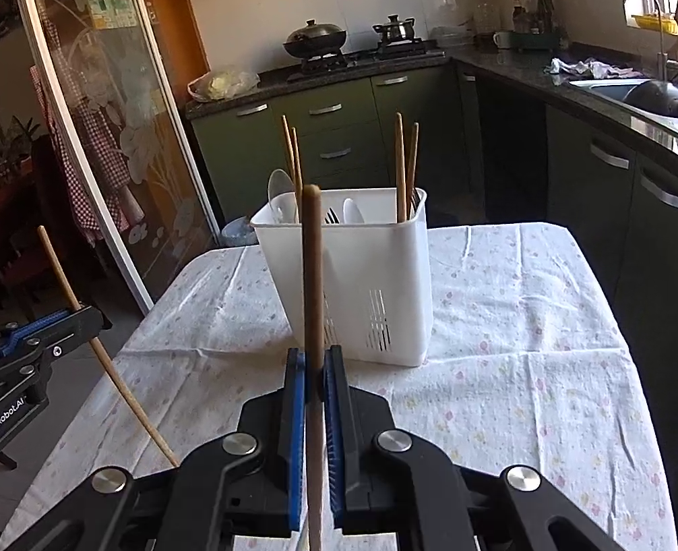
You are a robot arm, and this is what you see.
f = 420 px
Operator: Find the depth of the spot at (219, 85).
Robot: 70.1 in.
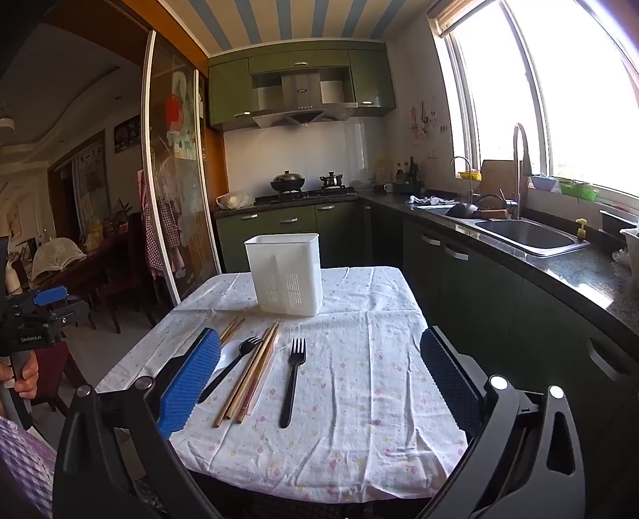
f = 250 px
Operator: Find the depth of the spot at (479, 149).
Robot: 50.0 in.
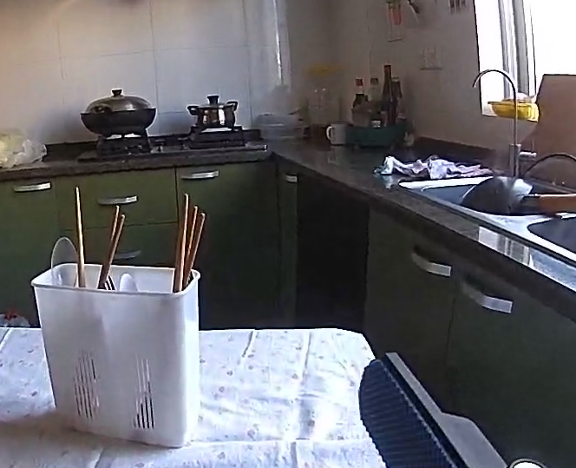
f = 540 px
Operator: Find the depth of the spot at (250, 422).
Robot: 19.9 in.
